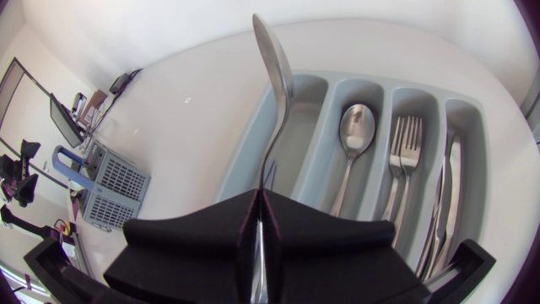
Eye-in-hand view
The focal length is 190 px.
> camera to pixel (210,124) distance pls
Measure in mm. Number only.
351
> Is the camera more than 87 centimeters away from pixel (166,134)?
No
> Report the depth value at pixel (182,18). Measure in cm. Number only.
52.5
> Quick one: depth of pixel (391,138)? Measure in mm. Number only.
191
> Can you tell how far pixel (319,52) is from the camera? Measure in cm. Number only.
32.6
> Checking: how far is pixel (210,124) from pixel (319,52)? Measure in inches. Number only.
9.8
